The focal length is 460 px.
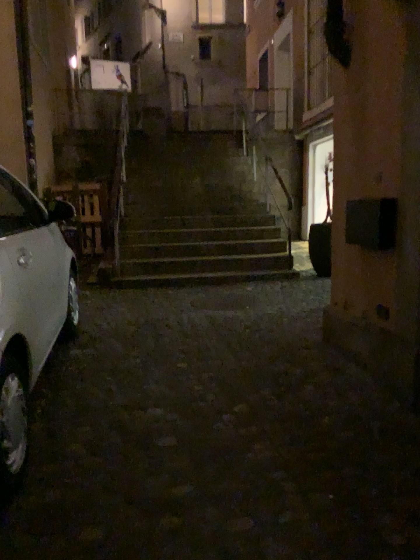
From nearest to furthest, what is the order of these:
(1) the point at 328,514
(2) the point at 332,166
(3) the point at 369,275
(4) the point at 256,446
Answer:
(1) the point at 328,514
(4) the point at 256,446
(3) the point at 369,275
(2) the point at 332,166

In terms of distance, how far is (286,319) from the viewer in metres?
4.00

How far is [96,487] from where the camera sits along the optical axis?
193 centimetres

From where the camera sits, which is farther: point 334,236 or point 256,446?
point 334,236

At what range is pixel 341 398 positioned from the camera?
2615 mm

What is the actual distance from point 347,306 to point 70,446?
2013mm

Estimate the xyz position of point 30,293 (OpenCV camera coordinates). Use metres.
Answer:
(-0.91, 0.10, 2.35)

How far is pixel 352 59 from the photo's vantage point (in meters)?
2.97

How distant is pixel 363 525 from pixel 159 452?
0.93 meters

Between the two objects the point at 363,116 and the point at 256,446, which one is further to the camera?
the point at 363,116

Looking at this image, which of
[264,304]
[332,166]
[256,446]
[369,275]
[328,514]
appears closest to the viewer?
[328,514]

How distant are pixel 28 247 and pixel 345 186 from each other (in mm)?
2113

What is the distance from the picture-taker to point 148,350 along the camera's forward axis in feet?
11.2

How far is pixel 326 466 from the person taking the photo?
2025 mm

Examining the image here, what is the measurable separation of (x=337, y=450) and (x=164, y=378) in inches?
47.3

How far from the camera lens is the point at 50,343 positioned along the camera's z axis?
2.95 metres

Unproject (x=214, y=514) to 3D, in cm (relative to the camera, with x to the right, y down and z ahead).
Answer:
(2, 92, 176)

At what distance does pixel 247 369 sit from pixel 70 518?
1.52 m

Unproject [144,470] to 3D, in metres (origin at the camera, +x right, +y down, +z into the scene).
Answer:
(-0.29, 0.87, 2.03)

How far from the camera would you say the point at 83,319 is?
13.6 feet

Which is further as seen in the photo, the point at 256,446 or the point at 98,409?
the point at 98,409

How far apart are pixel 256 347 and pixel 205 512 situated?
1.70 meters

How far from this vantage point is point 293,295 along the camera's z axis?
4.79 metres
